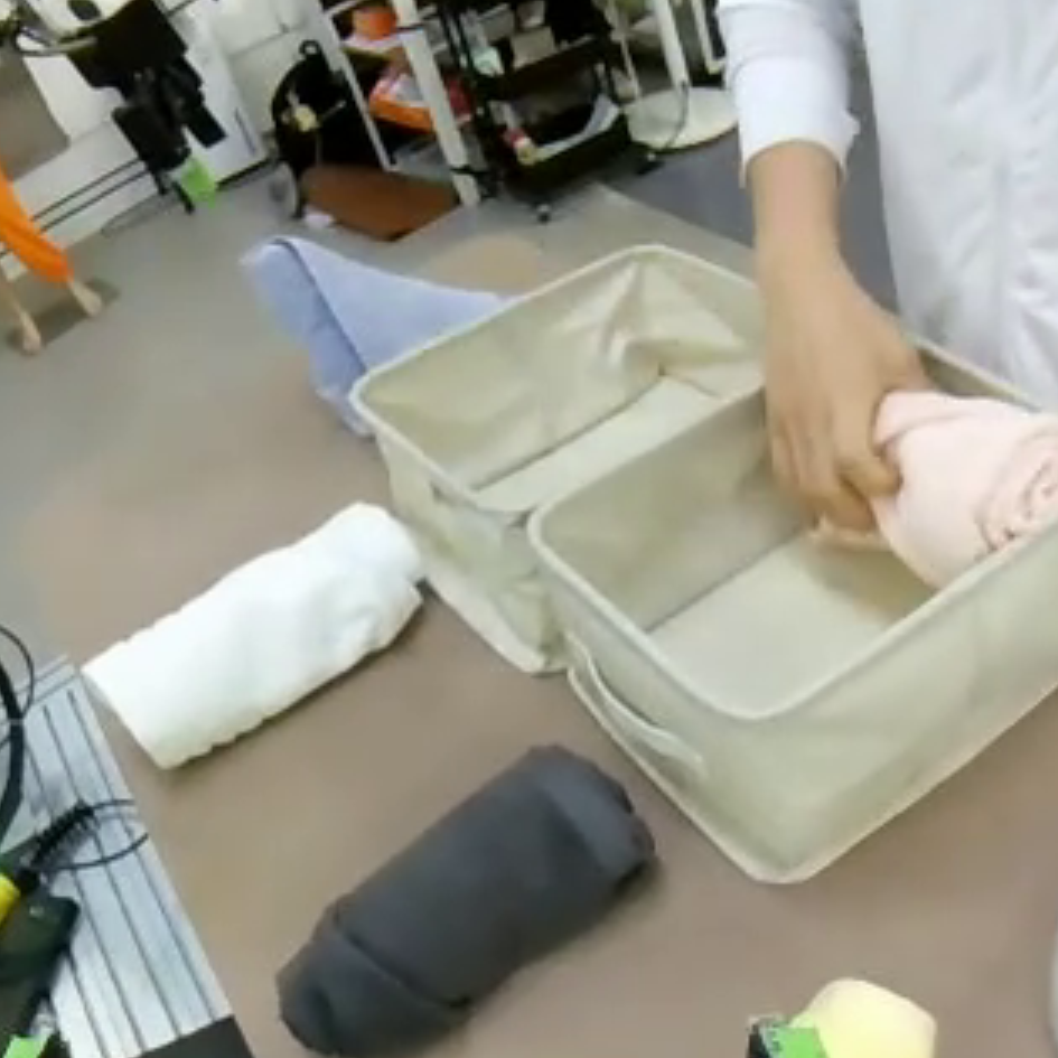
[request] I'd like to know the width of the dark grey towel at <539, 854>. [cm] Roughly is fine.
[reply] ~8 centimetres
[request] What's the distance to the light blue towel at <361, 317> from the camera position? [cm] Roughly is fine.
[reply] ~98 centimetres
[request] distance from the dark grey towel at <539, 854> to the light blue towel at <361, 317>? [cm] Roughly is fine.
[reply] ~54 centimetres
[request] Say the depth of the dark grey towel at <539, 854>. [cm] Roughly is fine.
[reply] ~62 centimetres
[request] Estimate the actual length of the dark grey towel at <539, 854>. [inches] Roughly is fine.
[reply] ~8 inches
